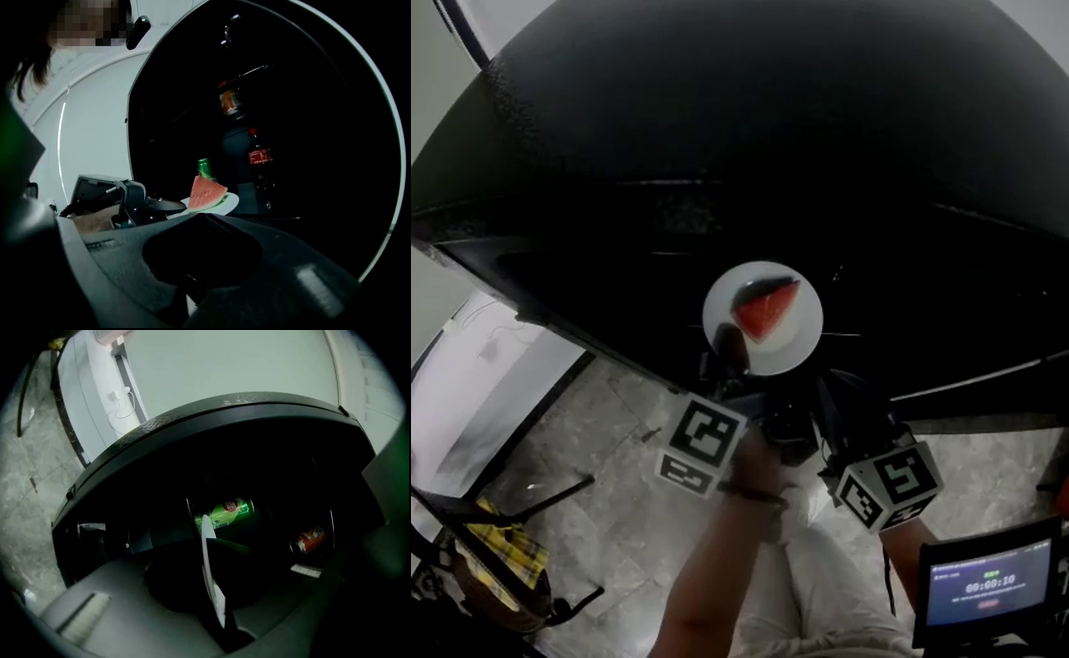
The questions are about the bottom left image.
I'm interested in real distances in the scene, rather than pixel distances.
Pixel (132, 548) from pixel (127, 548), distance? 2 cm
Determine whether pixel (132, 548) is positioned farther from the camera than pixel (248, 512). yes
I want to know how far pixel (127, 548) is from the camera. 32 cm
